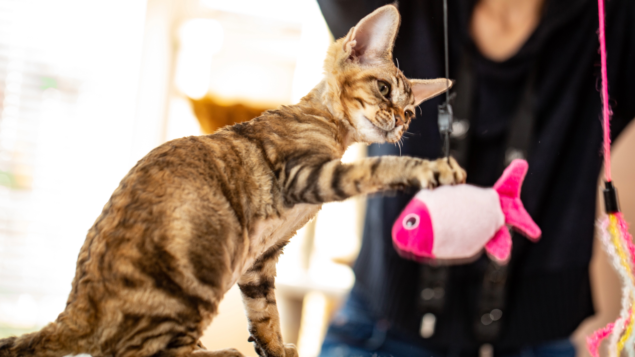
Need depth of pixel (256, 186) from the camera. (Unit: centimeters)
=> Maybe 39.6cm.
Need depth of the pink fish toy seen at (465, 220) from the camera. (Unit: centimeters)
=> Maybe 37.2cm.
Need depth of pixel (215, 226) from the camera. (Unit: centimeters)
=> Maybe 37.1cm.
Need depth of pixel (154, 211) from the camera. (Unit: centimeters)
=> Maybe 35.5cm.
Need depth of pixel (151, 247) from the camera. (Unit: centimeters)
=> Maybe 35.1cm.
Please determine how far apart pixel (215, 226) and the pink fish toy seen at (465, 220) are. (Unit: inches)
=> I'd say 7.4in.
